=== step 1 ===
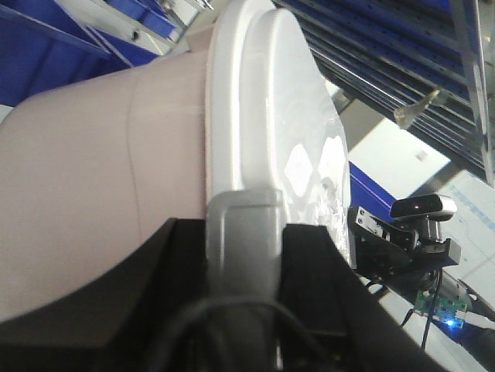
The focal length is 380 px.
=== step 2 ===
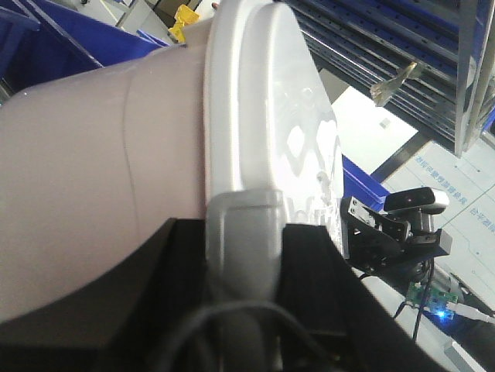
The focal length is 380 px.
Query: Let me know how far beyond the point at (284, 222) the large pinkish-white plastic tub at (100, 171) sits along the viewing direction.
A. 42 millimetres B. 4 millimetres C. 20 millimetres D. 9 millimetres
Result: A. 42 millimetres
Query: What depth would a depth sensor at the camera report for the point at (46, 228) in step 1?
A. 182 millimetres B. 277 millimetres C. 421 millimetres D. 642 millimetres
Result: A. 182 millimetres
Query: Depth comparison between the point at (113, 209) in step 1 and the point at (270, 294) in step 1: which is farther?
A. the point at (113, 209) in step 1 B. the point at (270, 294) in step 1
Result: A. the point at (113, 209) in step 1
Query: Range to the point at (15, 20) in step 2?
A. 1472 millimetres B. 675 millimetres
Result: B. 675 millimetres
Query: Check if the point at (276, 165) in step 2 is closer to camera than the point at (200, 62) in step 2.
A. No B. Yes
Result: B. Yes
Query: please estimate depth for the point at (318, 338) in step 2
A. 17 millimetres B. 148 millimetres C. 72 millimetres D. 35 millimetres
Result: C. 72 millimetres
